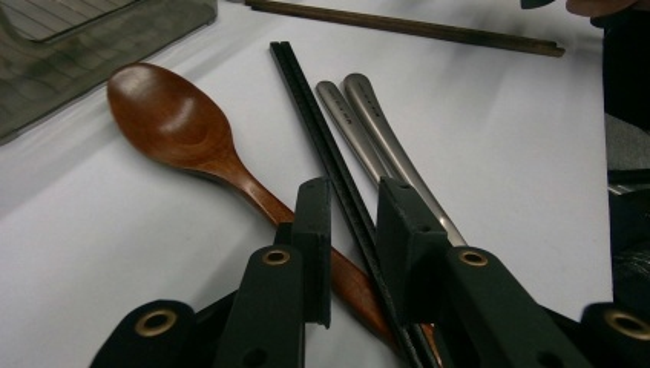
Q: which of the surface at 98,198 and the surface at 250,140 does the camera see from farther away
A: The surface at 250,140
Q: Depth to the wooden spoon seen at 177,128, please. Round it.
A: 14 cm
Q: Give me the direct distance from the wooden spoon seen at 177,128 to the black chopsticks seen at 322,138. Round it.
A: 7 cm
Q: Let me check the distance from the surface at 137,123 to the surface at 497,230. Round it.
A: 17 cm
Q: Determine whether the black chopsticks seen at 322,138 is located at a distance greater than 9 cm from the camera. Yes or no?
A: Yes
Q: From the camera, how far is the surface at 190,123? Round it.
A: 15 cm
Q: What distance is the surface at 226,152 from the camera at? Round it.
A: 14 cm
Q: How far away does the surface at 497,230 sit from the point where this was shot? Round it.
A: 16 cm
